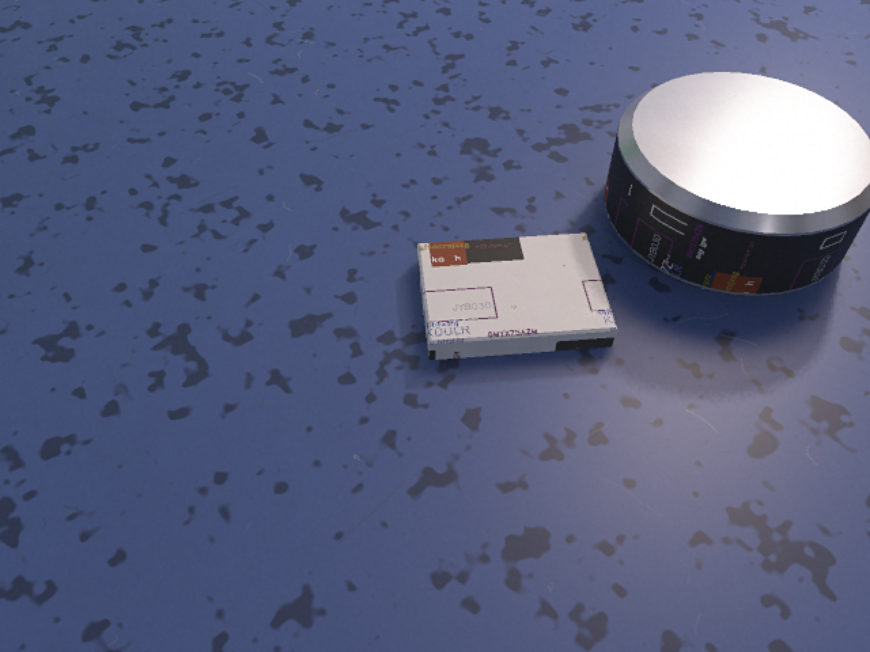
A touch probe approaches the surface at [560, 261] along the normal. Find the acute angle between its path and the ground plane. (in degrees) 90
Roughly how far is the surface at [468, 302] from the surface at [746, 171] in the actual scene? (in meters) 0.096
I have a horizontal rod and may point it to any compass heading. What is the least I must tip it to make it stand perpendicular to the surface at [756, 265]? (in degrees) 0
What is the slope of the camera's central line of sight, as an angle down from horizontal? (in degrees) 49
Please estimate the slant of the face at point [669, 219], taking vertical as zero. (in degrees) 0
